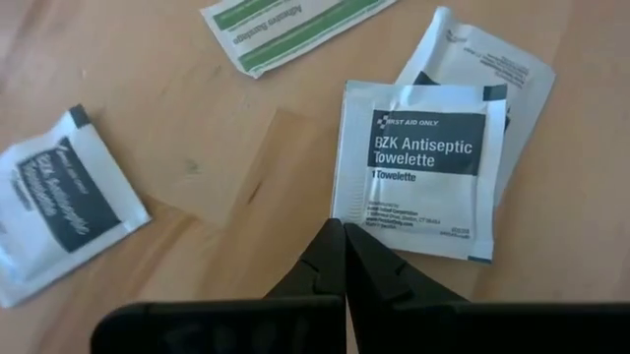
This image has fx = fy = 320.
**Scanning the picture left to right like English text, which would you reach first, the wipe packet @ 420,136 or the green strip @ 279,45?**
the green strip

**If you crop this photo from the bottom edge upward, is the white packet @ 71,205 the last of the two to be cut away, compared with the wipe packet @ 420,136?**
no

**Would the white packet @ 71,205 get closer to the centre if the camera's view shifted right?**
no

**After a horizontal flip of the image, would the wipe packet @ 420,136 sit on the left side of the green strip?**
yes

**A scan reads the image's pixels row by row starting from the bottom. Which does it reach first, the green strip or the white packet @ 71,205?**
the white packet

